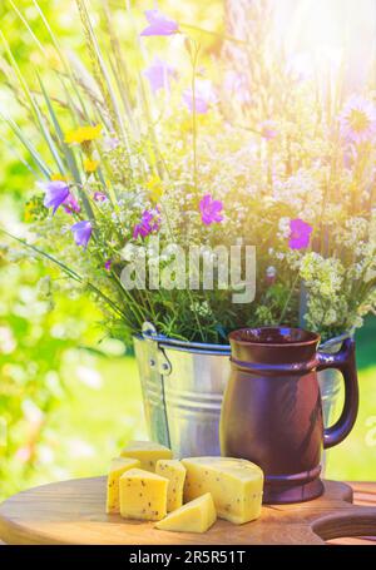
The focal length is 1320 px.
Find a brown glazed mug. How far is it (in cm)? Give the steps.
Pixel: (283, 407)
Endpoints: (281, 327), (286, 501)
Size in pixels = √((286 − 281)² + (501 − 327)²) = 174 px
Physical size ≈ 15.9 cm
Depth = focal length × physical size / size in pixels = 1320 × 15.9 / 174 = 120.6 cm
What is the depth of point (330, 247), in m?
1.332
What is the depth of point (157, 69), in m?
1.470
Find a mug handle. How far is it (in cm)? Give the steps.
Pixel: (350, 391)
Endpoints: (340, 442), (347, 338)
Size in pixels = √((347 − 340)² + (442 − 338)²) = 104 px
Physical size ≈ 10.1 cm
Depth = focal length × physical size / size in pixels = 1320 × 10.1 / 104 = 128.2 cm
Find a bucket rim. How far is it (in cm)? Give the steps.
Pixel: (211, 346)
Endpoints: (133, 336), (351, 336)
Size in pixels = 351 − 133 = 218 px
Physical size ≈ 21.4 cm
Depth = focal length × physical size / size in pixels = 1320 × 21.4 / 218 = 129.6 cm
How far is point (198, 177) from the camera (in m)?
1.337
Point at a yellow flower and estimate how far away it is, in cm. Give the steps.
Pixel: (83, 134)
Endpoints: (65, 139), (100, 130)
Size in pixels = √((100 − 65)² + (139 − 130)²) = 36 px
Physical size ≈ 3.5 cm
Depth = focal length × physical size / size in pixels = 1320 × 3.5 / 36 = 128.3 cm
